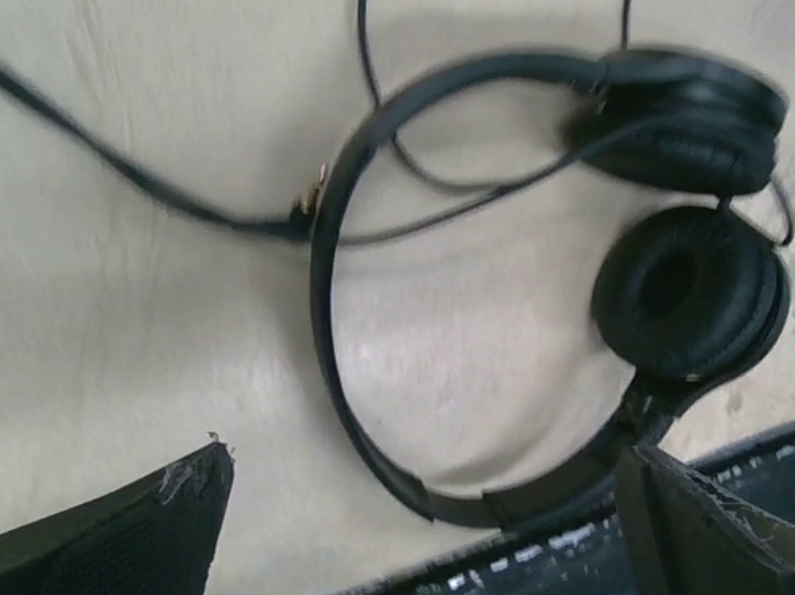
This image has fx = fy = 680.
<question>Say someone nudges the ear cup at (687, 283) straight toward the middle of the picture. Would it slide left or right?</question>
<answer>left</answer>
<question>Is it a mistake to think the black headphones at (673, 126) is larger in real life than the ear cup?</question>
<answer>no</answer>
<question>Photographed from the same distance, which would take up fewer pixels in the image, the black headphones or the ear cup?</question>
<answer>the ear cup</answer>
